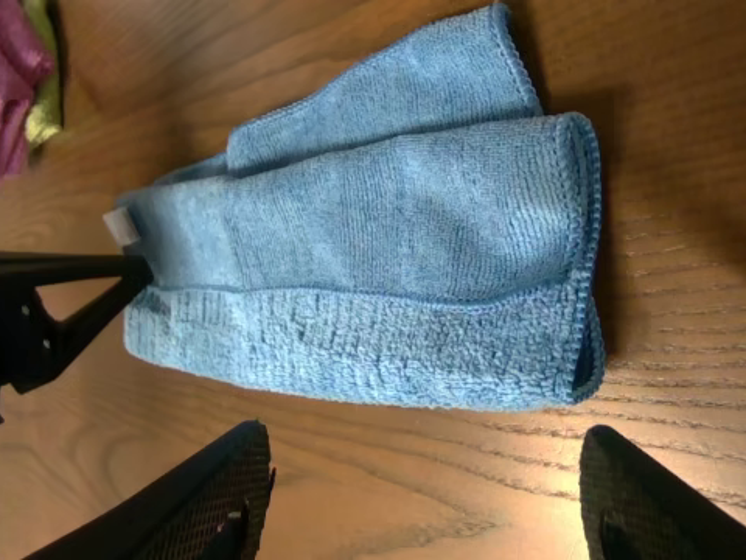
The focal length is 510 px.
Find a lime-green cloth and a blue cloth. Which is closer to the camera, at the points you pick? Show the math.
Lime-green cloth: at (45, 111), depth: about 43.7 cm
Blue cloth: at (373, 271), depth: about 19.1 cm
Comparison: 19.1 < 43.7
Answer: blue cloth
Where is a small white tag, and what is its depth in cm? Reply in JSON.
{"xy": [118, 220], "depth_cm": 30.0}
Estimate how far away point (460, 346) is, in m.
0.161
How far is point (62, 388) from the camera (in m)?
0.500
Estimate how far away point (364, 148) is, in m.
0.187
